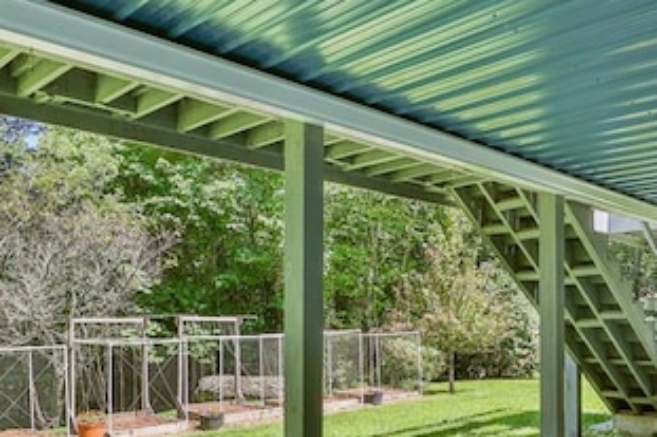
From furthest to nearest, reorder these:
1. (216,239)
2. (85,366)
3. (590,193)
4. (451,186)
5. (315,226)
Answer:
(216,239) > (85,366) > (451,186) > (590,193) > (315,226)

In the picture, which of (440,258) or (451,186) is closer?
(451,186)

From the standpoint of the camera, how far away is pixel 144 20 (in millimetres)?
2405

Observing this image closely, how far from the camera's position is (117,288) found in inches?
377

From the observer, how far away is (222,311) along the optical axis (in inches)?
503

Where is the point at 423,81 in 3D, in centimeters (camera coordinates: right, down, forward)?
(43, -61, 303)

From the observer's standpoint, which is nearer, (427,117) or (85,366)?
(427,117)

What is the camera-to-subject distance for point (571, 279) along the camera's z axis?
6.37m

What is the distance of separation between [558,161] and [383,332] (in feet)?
25.1

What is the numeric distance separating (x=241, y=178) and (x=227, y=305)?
2.63 meters

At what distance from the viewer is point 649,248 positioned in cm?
699

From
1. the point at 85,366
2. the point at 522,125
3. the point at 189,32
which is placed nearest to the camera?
the point at 189,32

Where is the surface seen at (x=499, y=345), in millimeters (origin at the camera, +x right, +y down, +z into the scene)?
(4029, 3036, 14705)

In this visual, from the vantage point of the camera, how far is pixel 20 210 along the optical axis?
30.4 feet

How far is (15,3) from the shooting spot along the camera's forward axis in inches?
83.0

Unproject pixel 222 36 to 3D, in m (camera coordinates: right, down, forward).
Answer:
(-0.41, -0.68, 2.53)

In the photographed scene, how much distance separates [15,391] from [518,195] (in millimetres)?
6425

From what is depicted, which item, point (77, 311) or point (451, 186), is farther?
point (77, 311)

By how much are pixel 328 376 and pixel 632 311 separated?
5.96 metres

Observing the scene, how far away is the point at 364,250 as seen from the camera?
14.7 meters

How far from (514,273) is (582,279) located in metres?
0.70

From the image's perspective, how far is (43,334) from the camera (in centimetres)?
863

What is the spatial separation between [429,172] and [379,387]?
6.62 meters
